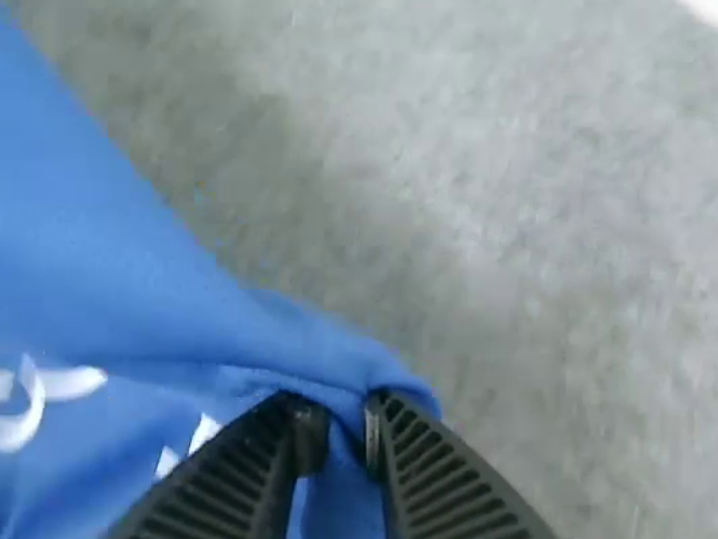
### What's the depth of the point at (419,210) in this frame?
about 252 millimetres

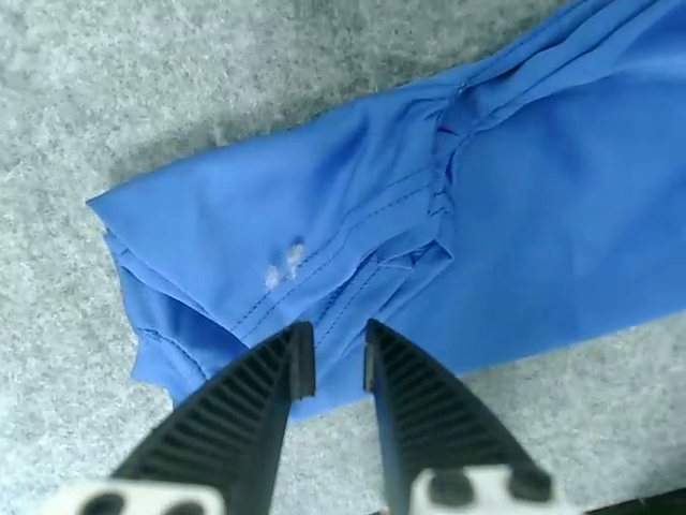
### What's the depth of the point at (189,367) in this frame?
about 199 millimetres

